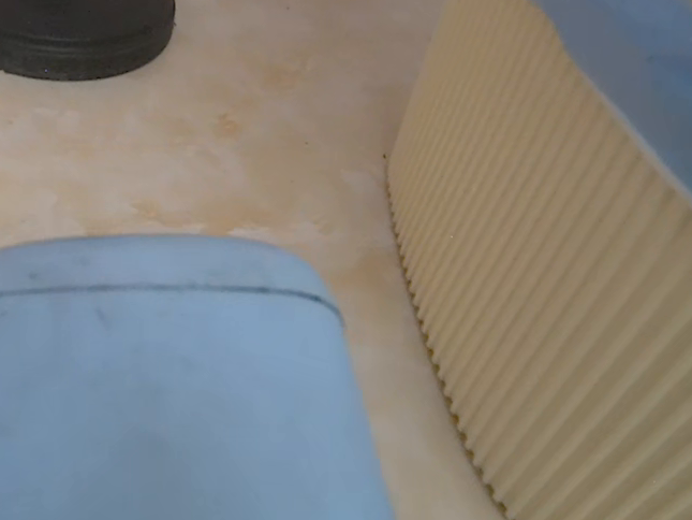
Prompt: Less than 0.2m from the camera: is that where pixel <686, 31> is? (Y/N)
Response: Y

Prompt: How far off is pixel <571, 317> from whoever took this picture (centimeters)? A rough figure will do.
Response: Approx. 18cm

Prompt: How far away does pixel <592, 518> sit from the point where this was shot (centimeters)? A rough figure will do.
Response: Approx. 18cm

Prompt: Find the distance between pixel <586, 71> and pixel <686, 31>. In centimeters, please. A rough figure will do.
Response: Approx. 3cm

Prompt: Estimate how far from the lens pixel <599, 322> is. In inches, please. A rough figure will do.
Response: Approx. 7in

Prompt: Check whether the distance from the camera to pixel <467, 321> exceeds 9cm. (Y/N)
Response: Y

